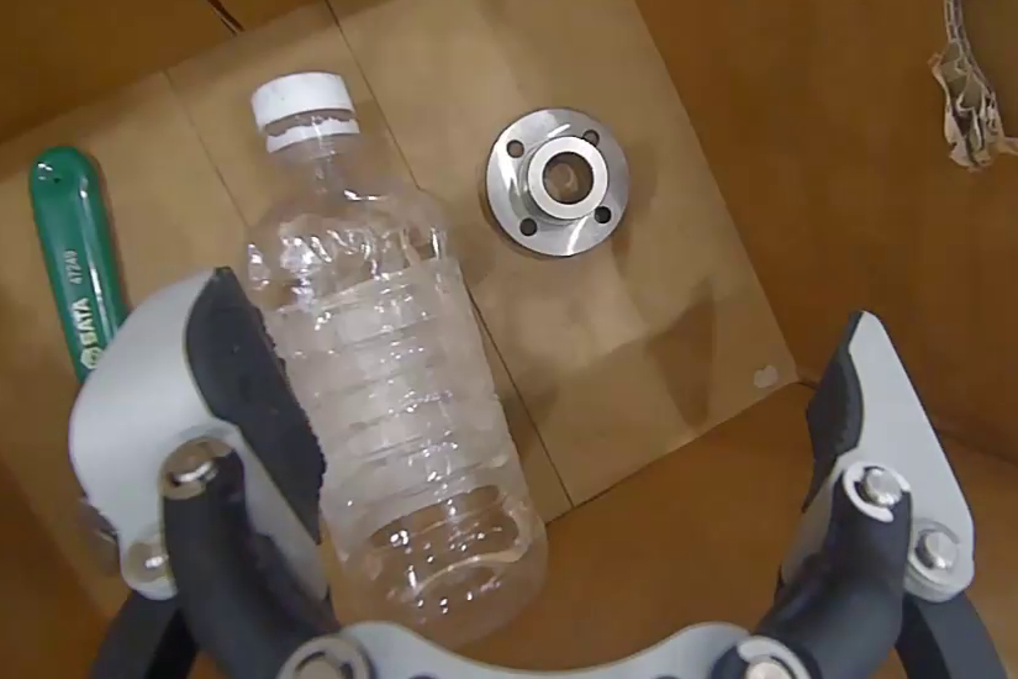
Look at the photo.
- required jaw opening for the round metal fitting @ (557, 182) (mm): 57
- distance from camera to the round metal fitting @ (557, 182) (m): 0.238
